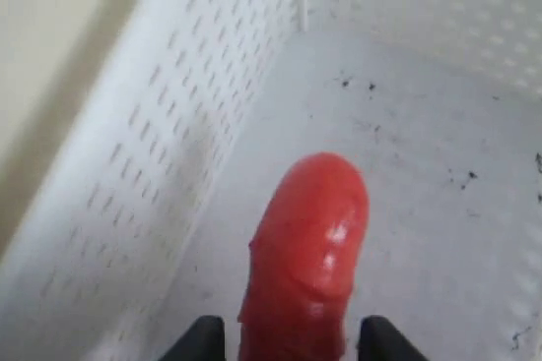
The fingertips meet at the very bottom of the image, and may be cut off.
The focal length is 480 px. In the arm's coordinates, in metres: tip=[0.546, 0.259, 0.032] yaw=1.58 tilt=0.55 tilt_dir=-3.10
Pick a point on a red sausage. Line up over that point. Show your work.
Red sausage: pixel (306, 256)
Going straight down, the gripper lands at: (295, 353)
Error right in the image ≈ 0.001 m
Error up in the image ≈ 0.021 m
Image right, in the arm's axes = (cos(yaw), sin(yaw)) = (cos(1.58), sin(1.58)) = (-0.009, 1.000)
Image up, in the arm's axes = (-sin(yaw), cos(yaw)) = (-1.000, -0.009)
Move = error right × image right + error up × image up = 0.001 × (-0.009, 1.000) + 0.021 × (-1.000, -0.009) = (-0.021, 0.001) m
New position = tip + move = (0.546, 0.259) + (-0.021, 0.001) = (0.525, 0.260) m
Distance to move = √((-0.021)² + 0.001²) = 0.021 m
Lined up already (within 0.02 m)? 0.021 ≥ 0.02, so no
